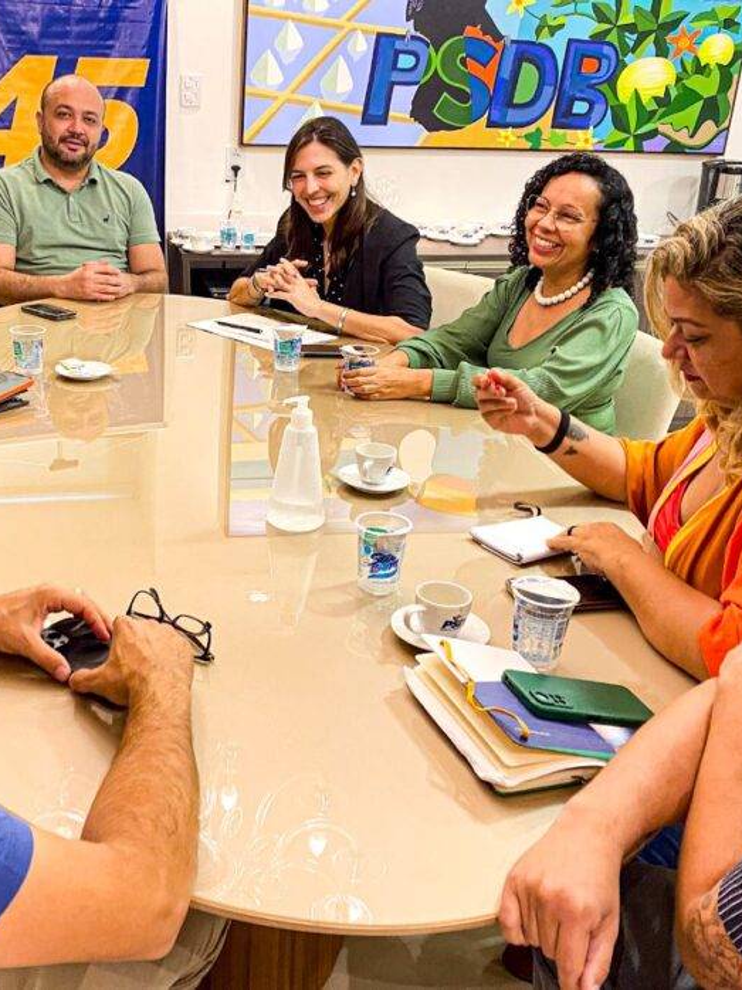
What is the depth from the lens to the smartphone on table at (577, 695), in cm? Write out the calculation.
Opposite edges: (508, 689), (650, 709)
Actual span parallel to the image plane ≈ 16.2 cm
Apparent span = sqrt((650 - 508)^2 + (709 - 689)^2) = 143 px
Focal length ≈ 980 px
Distance from the camera = focal length * actual span / apparent span = 980 * 16.2 / 143 = 111.0 cm
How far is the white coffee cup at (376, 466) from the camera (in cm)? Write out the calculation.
Opposite edges: (376, 442), (376, 485)
Actual span parallel to the image plane ≈ 7.7 cm
Apparent span = 485 - 442 = 43 px
Distance from the camera = focal length * actual span / apparent span = 980 * 7.7 / 43 = 175.5 cm
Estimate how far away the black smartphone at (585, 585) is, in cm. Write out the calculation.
Opposite edges: (508, 593), (618, 593)
Actual span parallel to the image plane ≈ 15.9 cm
Apparent span = 618 - 508 = 110 px
Distance from the camera = focal length * actual span / apparent span = 980 * 15.9 / 110 = 141.7 cm
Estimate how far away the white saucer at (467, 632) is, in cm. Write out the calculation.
Opposite edges: (389, 623), (490, 639)
Actual span parallel to the image plane ≈ 13.5 cm
Apparent span = sqrt((490 - 389)^2 + (639 - 623)^2) = 102 px
Distance from the camera = focal length * actual span / apparent span = 980 * 13.5 / 102 = 129.7 cm
